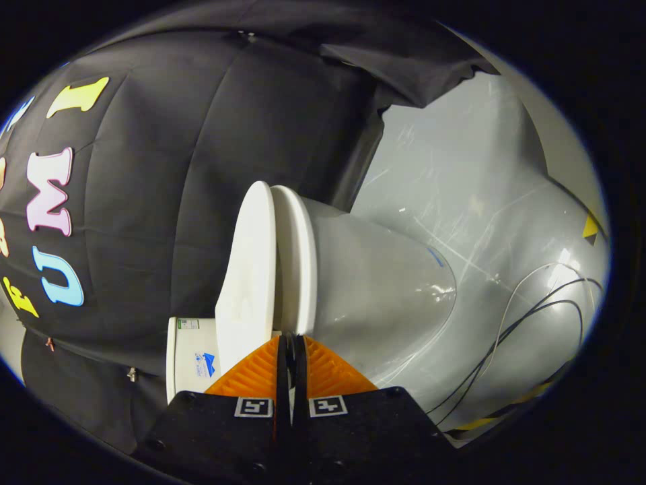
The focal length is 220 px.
the spot at (106, 206) range from camera:
43.0 cm
the spot at (286, 149) camera distance:
62.9 cm
the spot at (116, 277) observed depth:
52.7 cm
range to the spot at (116, 210):
45.4 cm
range offset the spot at (375, 122) behind the spot at (143, 231):
17.0 cm
the spot at (311, 375) distance from viewpoint:
8.7 cm
d(the spot at (143, 231), the spot at (311, 375)):
72.3 cm
